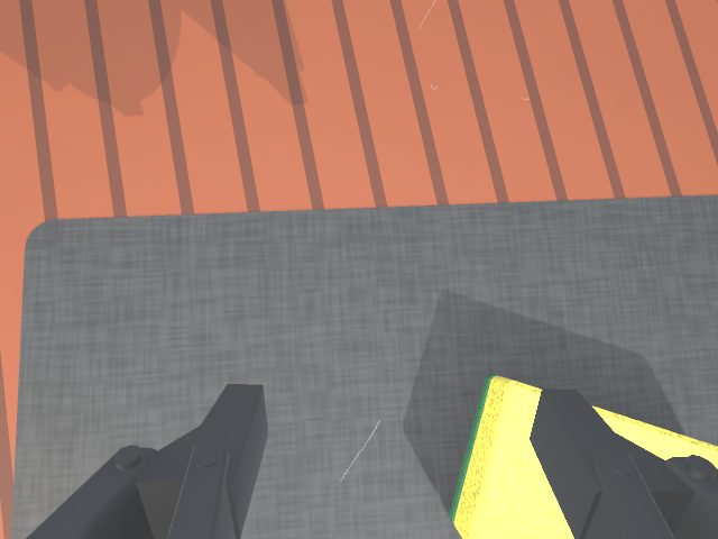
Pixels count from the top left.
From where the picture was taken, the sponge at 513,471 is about 162 millimeters away.
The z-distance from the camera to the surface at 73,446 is 177 millimeters.
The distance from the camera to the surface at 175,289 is 189 millimeters.
